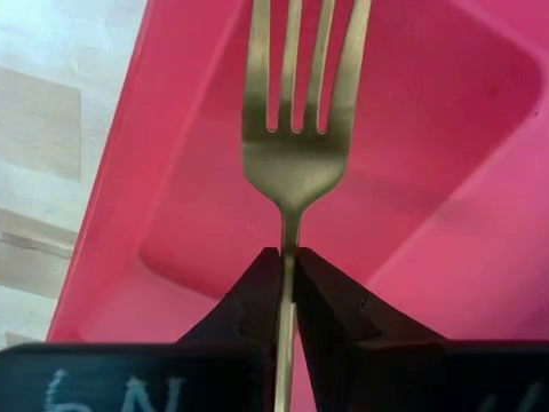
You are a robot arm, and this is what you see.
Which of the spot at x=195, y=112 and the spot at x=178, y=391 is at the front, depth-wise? spot at x=178, y=391
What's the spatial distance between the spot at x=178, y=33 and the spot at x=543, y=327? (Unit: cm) 22.3
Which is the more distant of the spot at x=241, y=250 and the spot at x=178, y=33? spot at x=241, y=250
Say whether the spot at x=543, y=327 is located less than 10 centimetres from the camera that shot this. no
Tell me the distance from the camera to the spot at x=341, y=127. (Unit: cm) 9.3
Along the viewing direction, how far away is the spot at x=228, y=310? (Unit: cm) 6.8
